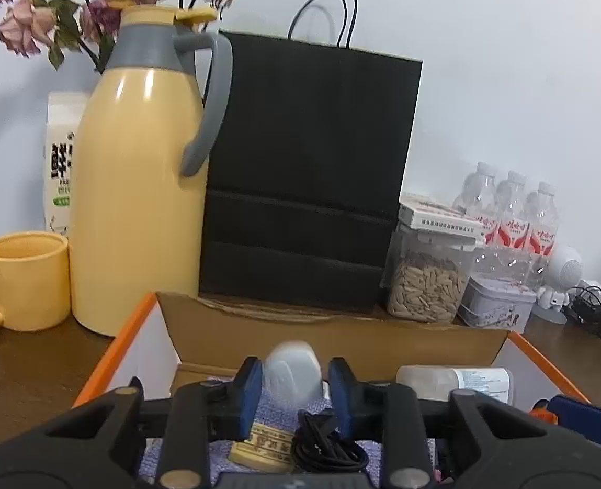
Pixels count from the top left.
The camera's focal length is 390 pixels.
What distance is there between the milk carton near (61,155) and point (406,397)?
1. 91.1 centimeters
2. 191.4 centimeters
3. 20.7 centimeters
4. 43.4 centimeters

4

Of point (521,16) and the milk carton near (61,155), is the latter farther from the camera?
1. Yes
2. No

2

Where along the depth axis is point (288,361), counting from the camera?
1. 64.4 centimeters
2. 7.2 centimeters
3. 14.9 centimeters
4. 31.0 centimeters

3

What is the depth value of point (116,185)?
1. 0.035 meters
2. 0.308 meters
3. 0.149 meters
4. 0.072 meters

2

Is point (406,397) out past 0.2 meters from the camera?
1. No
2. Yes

1

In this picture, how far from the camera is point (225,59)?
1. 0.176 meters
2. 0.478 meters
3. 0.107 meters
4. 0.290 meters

4

